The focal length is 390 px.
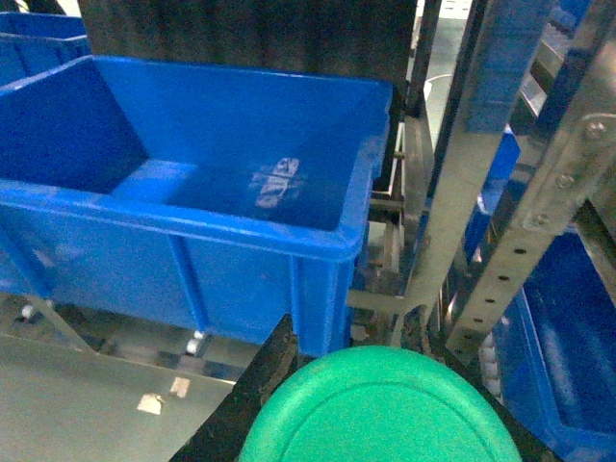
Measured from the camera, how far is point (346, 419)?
0.206 feet

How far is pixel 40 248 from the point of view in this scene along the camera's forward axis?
0.353 m

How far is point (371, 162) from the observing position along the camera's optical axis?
13.59 inches

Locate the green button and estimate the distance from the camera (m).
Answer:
(380, 409), 0.064 m

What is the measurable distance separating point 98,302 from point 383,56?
1.476 ft

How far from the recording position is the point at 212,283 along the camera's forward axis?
33.1 centimetres

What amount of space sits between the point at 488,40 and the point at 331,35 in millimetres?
299

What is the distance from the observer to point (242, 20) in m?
0.511

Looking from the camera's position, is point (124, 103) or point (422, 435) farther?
point (124, 103)

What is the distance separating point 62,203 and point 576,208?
17.09 inches

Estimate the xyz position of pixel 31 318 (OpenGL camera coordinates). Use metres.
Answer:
(-0.657, -0.186, -0.888)

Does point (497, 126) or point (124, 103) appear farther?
point (124, 103)

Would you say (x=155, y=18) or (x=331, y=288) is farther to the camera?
(x=155, y=18)

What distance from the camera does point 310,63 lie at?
0.523m

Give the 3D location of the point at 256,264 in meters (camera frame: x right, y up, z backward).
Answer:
(-0.044, -0.020, -0.298)

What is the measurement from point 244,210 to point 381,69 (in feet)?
0.889

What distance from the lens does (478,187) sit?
322 millimetres

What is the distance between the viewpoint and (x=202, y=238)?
0.906 ft
